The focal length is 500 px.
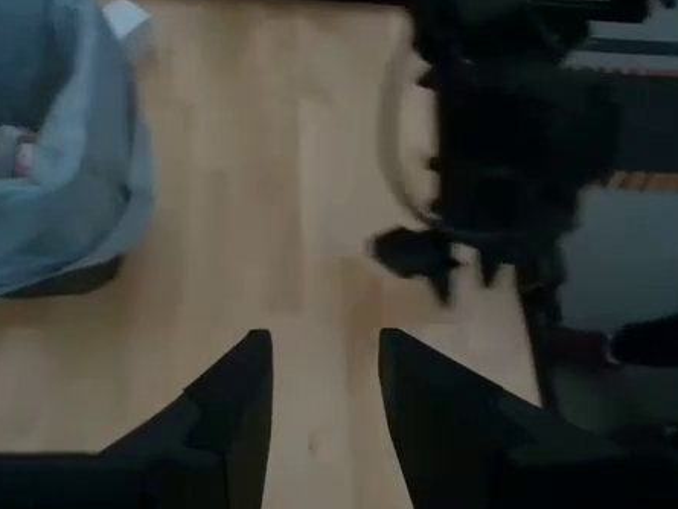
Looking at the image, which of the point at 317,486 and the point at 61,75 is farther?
the point at 317,486

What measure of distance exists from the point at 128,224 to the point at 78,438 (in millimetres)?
223

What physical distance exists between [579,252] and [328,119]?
118.4 cm

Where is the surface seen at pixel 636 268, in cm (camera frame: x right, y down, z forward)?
(87.9, 4.4, 156.2)

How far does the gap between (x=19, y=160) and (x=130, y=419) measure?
25.6 cm

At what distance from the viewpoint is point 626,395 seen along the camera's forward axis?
1.385m

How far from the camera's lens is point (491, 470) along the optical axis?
63mm

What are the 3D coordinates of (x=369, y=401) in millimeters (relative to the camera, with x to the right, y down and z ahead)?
(29, 149, 501)

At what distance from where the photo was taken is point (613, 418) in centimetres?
135.1

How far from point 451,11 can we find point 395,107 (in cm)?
32.4

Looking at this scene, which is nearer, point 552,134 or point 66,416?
point 552,134

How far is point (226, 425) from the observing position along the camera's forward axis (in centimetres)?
6.2

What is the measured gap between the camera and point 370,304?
0.542 meters

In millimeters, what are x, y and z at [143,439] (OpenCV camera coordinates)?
(-24, 23, 58)

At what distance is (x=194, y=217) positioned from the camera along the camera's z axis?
544 mm

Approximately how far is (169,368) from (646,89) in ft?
6.478

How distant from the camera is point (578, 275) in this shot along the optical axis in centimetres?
151.7

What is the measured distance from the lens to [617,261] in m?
1.563

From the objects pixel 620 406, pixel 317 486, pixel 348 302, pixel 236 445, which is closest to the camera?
pixel 236 445

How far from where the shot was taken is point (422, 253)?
1.335 feet

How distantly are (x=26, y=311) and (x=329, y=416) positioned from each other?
32.6cm

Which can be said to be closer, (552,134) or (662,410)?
(552,134)

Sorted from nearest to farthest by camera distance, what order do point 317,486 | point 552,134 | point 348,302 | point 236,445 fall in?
point 236,445, point 552,134, point 317,486, point 348,302
